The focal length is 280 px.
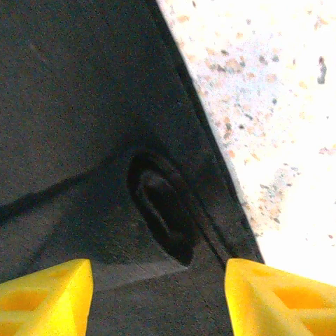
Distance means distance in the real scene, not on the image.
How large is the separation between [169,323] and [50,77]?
0.391 ft

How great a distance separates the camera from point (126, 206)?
0.109 m

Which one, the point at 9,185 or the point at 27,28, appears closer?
the point at 27,28

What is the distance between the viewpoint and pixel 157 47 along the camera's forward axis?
0.092 m

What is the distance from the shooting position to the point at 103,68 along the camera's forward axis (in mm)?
97

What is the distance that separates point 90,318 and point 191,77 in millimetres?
125

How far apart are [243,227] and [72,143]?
0.243 ft

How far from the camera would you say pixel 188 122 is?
0.097 metres

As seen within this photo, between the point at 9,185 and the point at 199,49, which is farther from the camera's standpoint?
the point at 9,185

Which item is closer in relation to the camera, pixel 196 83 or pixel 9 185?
pixel 196 83

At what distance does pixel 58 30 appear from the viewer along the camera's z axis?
96 mm

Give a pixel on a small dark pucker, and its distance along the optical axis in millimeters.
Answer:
(164, 211), 109 millimeters

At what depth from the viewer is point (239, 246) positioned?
10.7cm

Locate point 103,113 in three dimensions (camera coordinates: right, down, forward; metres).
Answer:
(-0.024, -0.021, 0.102)

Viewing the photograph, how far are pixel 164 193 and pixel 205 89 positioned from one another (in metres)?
0.041

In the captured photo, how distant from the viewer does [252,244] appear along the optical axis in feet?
0.349

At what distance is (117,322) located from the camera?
13.5cm

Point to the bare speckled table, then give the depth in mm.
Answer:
[293, 105], 89 mm

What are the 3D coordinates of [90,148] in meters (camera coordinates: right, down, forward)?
(-0.031, -0.008, 0.107)
